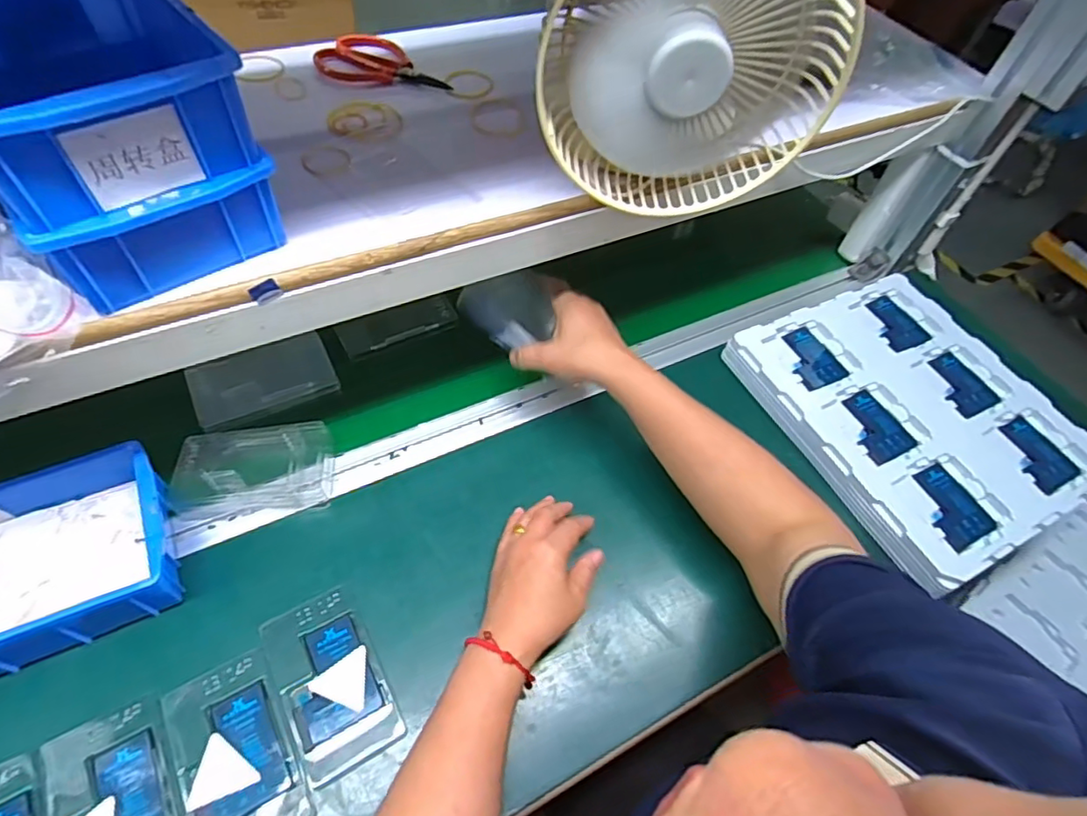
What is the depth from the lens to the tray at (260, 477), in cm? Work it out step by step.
Edges: (169, 482), (332, 464)
Real span across the view ≈ 15.2 cm
Span in pixels = √((332 − 169)² + (482 − 464)²) = 164 px
Focal length ≈ 580 px
Depth = focal length × real span / span in pixels = 580 × 15.2 / 164 = 53.8 cm
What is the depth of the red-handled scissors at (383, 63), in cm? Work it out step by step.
Edges: (321, 74), (451, 86)
Real span across the view ≈ 12.2 cm
Span in pixels = √((451 − 321)² + (86 − 74)²) = 131 px
Depth = focal length × real span / span in pixels = 580 × 12.2 / 131 = 54.0 cm
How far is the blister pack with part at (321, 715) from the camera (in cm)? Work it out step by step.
Edges: (294, 608), (359, 765)
Real span across the view ≈ 13.2 cm
Span in pixels = √((359 − 294)² + (765 − 608)²) = 170 px
Depth = focal length × real span / span in pixels = 580 × 13.2 / 170 = 45.0 cm
